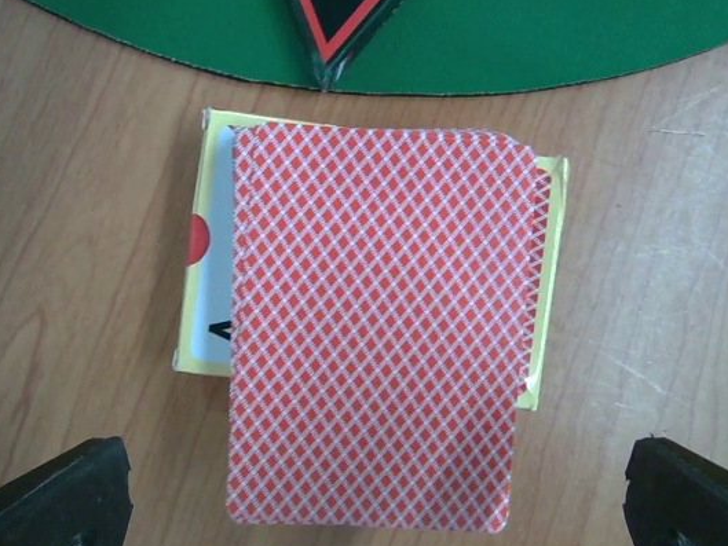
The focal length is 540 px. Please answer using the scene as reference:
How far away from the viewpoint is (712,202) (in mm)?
156

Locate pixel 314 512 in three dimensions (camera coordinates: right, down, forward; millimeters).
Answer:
(-11, 53, 118)

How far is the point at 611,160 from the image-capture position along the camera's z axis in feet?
0.511

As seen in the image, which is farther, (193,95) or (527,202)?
(193,95)

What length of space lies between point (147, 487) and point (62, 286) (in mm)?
61

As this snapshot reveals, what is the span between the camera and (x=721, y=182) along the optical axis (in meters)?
0.157

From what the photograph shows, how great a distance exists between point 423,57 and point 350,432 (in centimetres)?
10.4

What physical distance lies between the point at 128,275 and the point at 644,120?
155 mm

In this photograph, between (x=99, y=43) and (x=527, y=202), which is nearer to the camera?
(x=527, y=202)

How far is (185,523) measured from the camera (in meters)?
0.149

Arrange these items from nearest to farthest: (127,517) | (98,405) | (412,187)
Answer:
(127,517)
(412,187)
(98,405)

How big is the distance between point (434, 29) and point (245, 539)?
153mm

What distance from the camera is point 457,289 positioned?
11.9cm

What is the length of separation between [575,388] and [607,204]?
5.4cm

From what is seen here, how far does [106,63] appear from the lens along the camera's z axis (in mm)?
151

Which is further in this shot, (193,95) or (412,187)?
(193,95)

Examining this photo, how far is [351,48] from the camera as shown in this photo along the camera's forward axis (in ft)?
0.472

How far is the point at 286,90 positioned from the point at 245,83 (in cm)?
1.2

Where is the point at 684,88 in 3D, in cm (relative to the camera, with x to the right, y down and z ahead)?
(9.5, -5.5, 15.7)

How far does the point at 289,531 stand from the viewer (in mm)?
150

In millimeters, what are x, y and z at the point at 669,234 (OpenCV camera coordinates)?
(90, -11, 156)

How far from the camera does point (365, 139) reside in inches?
4.69

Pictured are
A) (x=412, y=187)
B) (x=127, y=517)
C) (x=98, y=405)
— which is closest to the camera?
(x=127, y=517)
